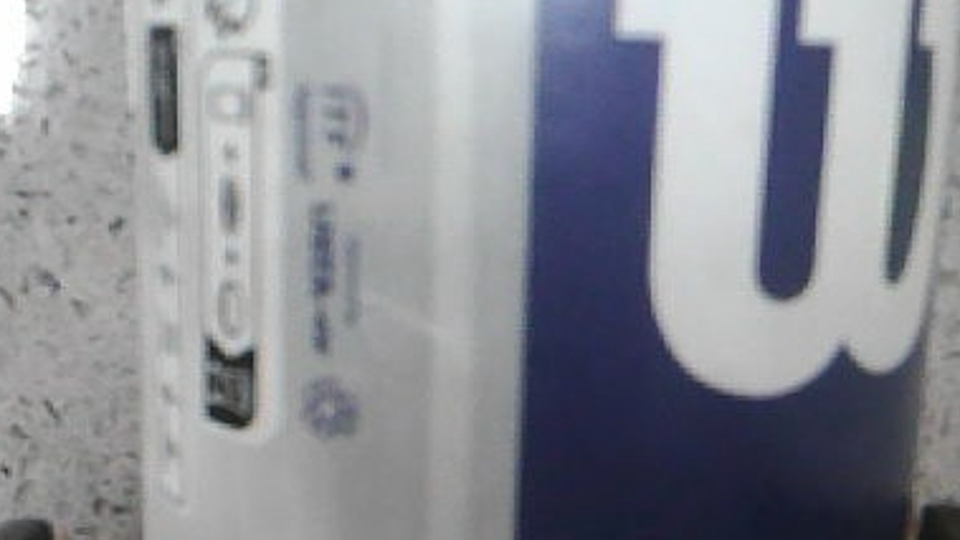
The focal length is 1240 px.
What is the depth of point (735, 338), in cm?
8.3
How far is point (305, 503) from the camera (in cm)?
8.7
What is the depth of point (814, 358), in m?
0.086
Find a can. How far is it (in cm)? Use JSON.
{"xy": [548, 3], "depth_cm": 7.6}
